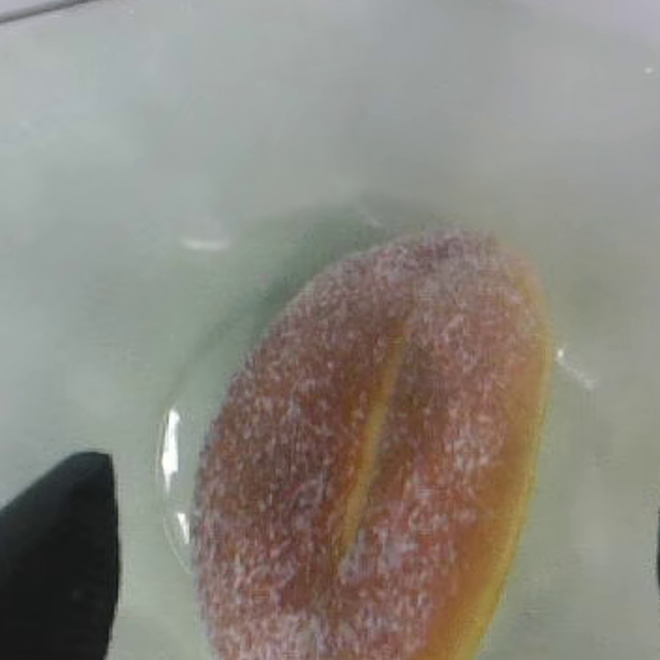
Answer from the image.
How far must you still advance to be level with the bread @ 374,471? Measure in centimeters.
Moving straight along its axis, the tool tip reaches the level of the bread @ 374,471 after 3.5 centimeters.
